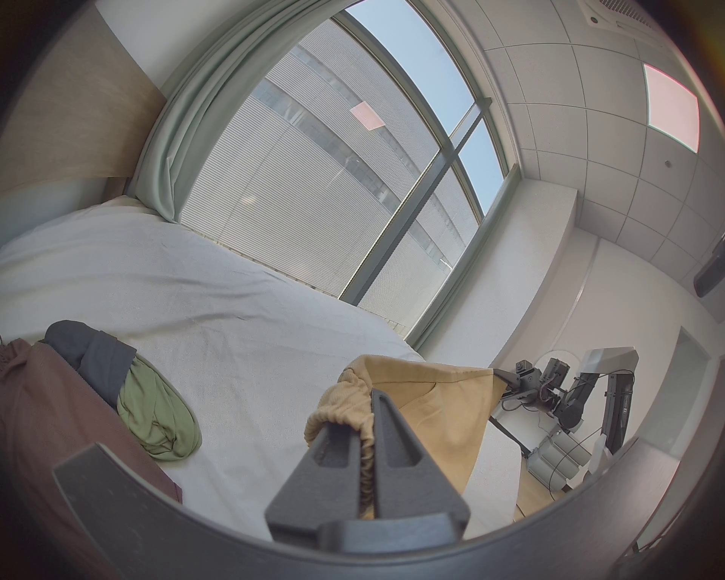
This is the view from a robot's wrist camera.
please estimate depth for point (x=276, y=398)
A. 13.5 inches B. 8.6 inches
A
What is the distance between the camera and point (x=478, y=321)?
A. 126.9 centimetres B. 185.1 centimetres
B
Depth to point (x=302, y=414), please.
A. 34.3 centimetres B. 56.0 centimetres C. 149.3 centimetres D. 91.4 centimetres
A
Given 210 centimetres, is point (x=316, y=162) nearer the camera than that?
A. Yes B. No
A
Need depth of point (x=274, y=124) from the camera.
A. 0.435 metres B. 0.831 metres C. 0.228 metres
B
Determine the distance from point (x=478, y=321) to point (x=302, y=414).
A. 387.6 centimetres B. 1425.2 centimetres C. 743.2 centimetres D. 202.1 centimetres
D
